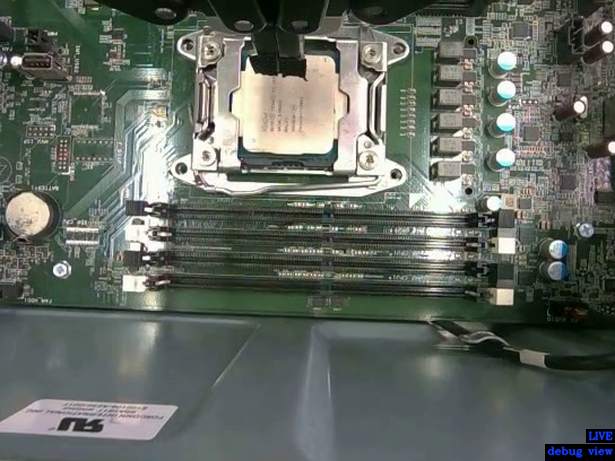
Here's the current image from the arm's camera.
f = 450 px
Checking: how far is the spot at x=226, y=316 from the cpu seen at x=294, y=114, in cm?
9.2 cm

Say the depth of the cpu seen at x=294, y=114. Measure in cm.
19.2 cm

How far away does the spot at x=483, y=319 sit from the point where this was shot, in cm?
19.5 cm

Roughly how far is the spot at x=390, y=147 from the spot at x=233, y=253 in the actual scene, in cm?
8.4 cm

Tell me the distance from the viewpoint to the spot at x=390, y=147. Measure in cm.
19.9 cm

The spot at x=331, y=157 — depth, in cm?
19.4 cm

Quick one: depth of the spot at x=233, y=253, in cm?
19.7 cm

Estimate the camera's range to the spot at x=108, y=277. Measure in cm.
20.2 cm

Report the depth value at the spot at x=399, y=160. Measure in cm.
19.8 cm

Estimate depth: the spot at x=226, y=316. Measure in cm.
19.7 cm

